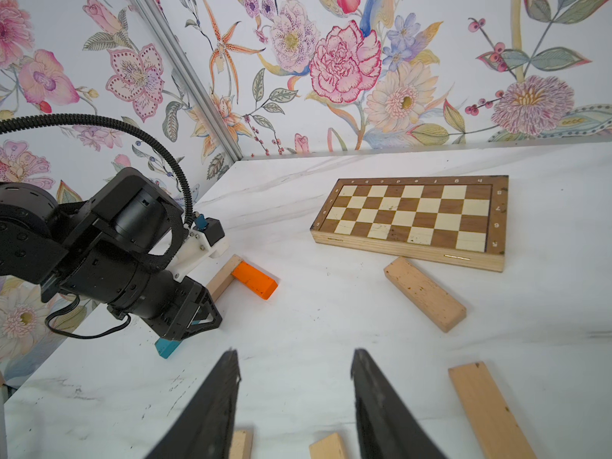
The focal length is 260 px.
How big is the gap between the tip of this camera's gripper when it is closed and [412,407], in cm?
20.6

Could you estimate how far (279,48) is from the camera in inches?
20.70

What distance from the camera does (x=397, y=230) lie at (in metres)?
0.348

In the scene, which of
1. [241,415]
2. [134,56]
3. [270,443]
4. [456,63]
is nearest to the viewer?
[270,443]

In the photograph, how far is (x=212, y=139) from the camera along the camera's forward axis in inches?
30.43

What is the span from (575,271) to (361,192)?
0.254 metres

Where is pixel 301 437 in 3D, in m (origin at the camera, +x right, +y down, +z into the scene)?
(-0.005, 0.190, 0.259)

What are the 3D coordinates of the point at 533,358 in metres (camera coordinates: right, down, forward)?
(0.196, 0.104, 0.237)

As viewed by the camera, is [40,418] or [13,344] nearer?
[40,418]

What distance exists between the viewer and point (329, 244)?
41.4 centimetres

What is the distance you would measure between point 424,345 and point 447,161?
302 millimetres

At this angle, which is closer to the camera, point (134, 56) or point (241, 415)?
point (241, 415)

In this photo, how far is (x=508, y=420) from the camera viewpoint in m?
0.208

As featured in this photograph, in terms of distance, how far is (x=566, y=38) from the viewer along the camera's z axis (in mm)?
347

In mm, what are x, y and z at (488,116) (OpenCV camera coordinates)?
(307, -178, 444)

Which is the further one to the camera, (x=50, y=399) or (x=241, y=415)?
(x=50, y=399)

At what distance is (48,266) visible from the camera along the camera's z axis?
195 millimetres

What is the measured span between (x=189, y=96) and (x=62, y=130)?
0.307 m

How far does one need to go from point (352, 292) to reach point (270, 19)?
50.6cm

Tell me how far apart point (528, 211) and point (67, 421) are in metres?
0.697

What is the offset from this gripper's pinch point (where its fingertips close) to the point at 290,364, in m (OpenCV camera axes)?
(-0.016, 0.102, 0.214)

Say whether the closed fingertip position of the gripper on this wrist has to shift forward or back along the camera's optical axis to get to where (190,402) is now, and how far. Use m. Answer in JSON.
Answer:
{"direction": "back", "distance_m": 0.025}

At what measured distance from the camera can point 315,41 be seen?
0.484 meters

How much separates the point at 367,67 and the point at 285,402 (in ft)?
1.685

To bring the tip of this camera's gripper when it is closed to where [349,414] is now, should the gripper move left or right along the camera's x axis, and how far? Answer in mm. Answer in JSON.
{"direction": "right", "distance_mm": 45}

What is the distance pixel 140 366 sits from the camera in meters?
0.396

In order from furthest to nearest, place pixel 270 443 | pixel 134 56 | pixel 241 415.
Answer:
pixel 134 56 → pixel 241 415 → pixel 270 443
